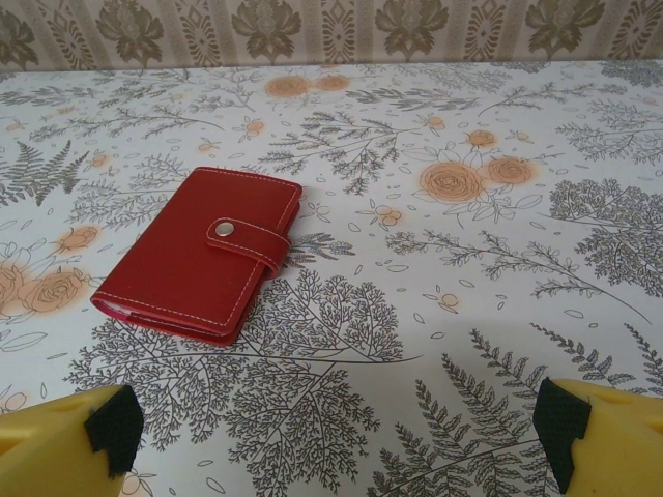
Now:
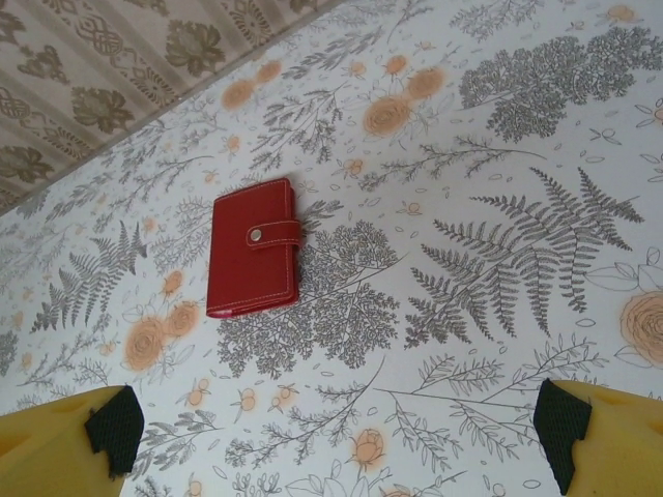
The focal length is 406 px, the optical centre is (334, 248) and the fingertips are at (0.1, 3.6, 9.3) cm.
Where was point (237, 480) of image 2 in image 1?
out of view
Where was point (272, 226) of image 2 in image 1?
[253, 230]
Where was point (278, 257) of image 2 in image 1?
[238, 272]
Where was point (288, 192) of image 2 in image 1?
[294, 202]
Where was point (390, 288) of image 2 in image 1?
[374, 394]
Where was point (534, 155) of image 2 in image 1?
[634, 311]
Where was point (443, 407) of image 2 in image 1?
out of view
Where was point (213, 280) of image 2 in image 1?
[132, 259]
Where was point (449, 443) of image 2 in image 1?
out of view
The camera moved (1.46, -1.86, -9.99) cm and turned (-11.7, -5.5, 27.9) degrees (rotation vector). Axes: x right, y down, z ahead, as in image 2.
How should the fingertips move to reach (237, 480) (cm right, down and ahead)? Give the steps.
Match in image 1: out of view, so can't triangulate
Depth ≈ 26.7 cm
Right of the camera ≈ -6.5 cm
Down from the camera ≈ 15.5 cm
From the fingertips = (right, down, depth) - fingertips = (-6.5, 15.5, 26.7) - (0.1, 3.6, 9.3) = (-6.6, 11.9, 17.4) cm
Between the fingers? no
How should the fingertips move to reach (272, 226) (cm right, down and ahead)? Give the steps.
Match in image 1: (253, 230)
Lens distortion: small
Without the rotation = (253, 230) rotated by (11.7, 5.5, -27.9) degrees = (271, 181)
Disparity in y = 181 - 226 = -45 px
Pixels from centre = 181 - 248 = -67 px
Depth = (focal length * move down - pixels from centre * move ahead) / disparity = (406 * (-1.86) - (-67) * (-9.99)) / (-45) = (-755.16 - 669.33) / (-45) = -1424.49 / (-45) = 31.7 cm
Right of the camera = (x - centre x) * depth / focal length = (272 - 334) * 31.7 / 406 = -4.8 cm
Down from the camera = (y - centre y) * depth / focal length = (226 - 248) * 31.7 / 406 = -1.7 cm
From the fingertips = (right, down, depth) - fingertips = (-4.8, -1.7, 31.7) - (0.1, 3.6, 9.3) = (-4.9, -5.3, 22.4) cm
Between the fingers? no
